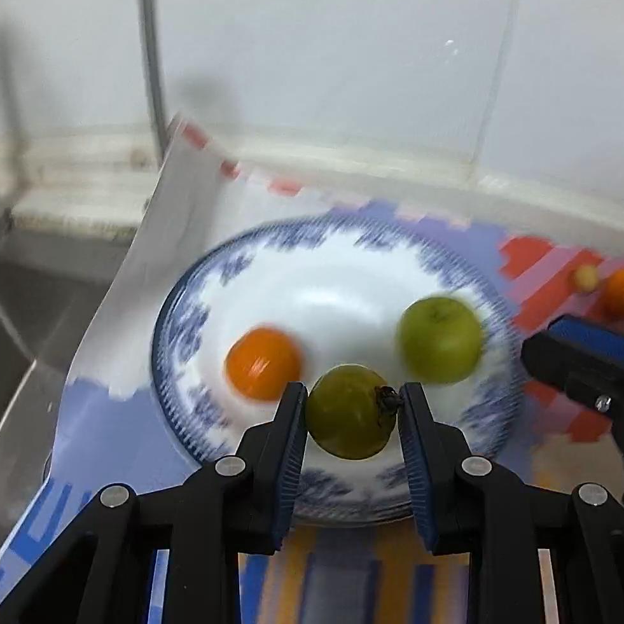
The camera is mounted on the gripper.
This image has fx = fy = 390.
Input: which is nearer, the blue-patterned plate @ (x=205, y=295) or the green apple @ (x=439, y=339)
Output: green apple
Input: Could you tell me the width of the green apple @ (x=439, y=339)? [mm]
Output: 49
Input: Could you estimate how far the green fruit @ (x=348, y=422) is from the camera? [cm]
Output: 10.3
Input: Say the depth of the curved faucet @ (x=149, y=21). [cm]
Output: 15.8
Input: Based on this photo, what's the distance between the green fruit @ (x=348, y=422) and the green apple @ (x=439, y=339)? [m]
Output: 0.098
